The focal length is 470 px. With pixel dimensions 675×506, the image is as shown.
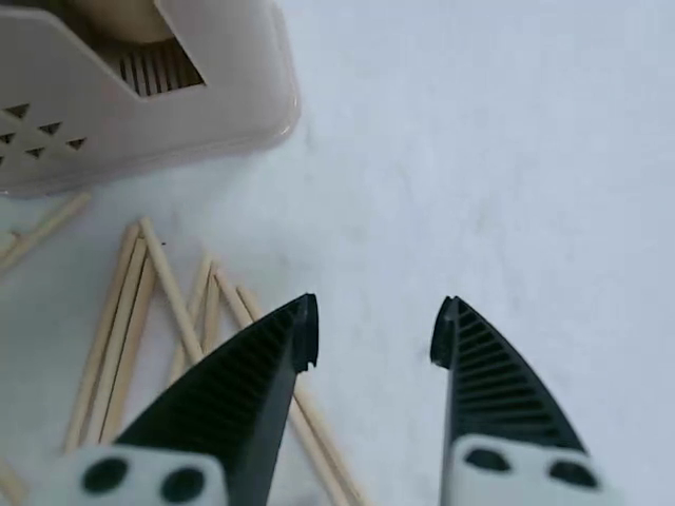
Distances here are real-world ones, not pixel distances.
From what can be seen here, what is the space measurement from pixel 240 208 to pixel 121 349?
7.7 cm

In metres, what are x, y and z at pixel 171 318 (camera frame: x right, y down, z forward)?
(-0.074, 0.028, 0.201)

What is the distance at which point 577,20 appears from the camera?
21.6cm

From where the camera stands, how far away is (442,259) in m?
0.203

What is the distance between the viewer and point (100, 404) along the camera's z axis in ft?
0.643

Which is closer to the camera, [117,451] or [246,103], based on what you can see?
[117,451]

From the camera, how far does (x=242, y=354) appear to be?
0.107 meters

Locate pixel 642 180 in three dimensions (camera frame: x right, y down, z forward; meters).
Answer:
(0.127, -0.031, 0.206)

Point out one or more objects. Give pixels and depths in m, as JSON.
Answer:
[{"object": "chopsticks", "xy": [138, 306], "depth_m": 0.201}]

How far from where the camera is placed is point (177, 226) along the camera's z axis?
0.206 m

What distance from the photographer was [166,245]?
0.205 meters

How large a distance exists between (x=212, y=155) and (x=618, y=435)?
8.09 inches

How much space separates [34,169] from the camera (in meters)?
0.188

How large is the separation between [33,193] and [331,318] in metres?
0.141

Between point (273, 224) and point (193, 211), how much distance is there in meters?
0.035

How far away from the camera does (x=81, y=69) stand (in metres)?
0.129

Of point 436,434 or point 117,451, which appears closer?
point 117,451

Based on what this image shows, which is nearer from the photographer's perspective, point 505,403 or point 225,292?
point 505,403
